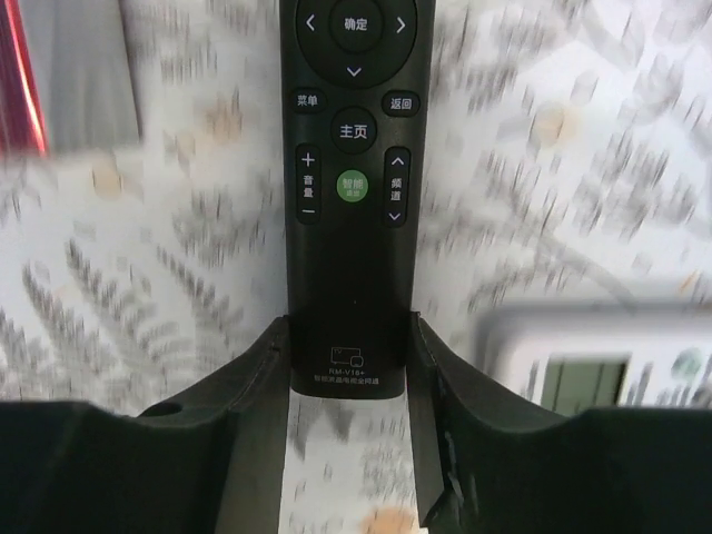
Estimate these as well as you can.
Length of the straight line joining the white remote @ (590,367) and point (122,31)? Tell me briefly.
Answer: roughly 0.166 metres
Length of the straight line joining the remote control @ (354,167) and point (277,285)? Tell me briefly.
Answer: roughly 0.051 metres
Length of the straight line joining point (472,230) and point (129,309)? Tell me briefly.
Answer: roughly 0.118 metres
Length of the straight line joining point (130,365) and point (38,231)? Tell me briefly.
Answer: roughly 0.054 metres
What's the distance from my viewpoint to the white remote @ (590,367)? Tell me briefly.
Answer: Roughly 0.135 metres from the viewpoint.
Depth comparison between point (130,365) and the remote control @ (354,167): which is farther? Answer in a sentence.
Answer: Point (130,365) lies farther out.
